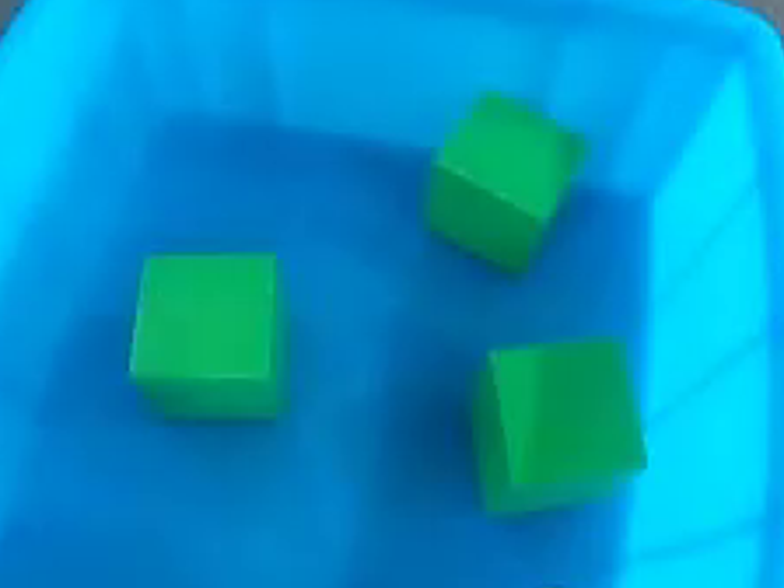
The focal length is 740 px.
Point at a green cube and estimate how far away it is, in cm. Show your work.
Position in the image: (211, 320)
Opposite edges: (134, 337), (281, 337)
Apparent size = 281 - 134 = 147 px
Real size ≈ 3.1 cm
Distance from the camera = focal length · real size / apparent size = 740 · 3.1 / 147 = 15.6 cm
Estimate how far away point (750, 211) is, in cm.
12.7
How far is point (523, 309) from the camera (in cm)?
18.2
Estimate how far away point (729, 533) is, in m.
0.115
